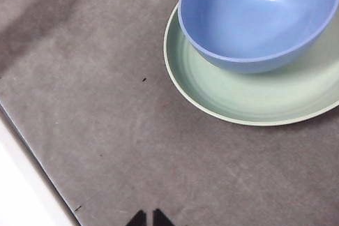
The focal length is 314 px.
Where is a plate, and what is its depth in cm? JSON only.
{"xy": [247, 97], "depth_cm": 31.1}
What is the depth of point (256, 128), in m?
0.300
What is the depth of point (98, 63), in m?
0.386
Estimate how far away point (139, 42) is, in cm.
37.8
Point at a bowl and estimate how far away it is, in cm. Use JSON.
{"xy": [259, 21], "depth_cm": 31.9}
